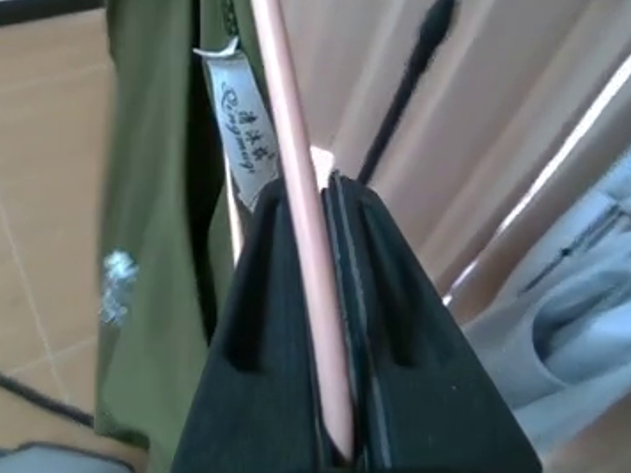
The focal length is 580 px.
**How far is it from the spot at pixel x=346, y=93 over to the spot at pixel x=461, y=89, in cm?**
~34.2 cm

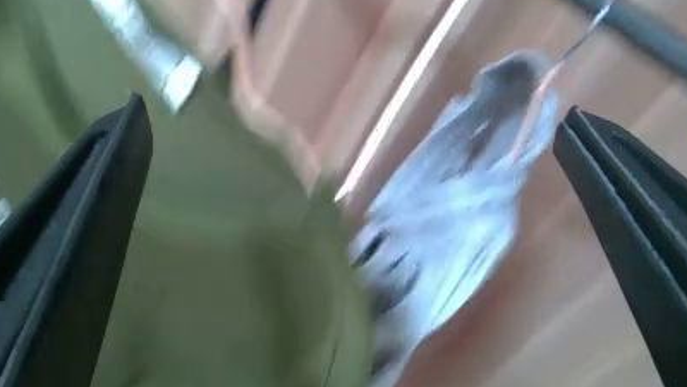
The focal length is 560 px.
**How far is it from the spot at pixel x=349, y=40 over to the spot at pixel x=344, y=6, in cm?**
~5.2 cm

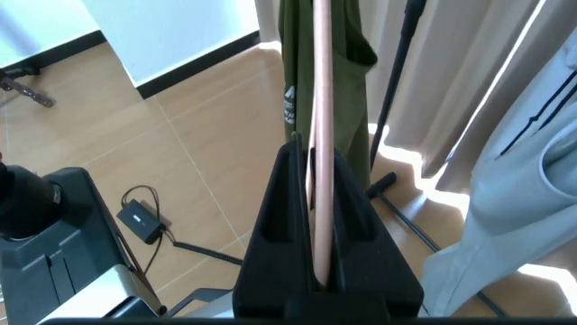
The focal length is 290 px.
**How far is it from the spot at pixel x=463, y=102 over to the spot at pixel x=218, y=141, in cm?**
~102.2 cm

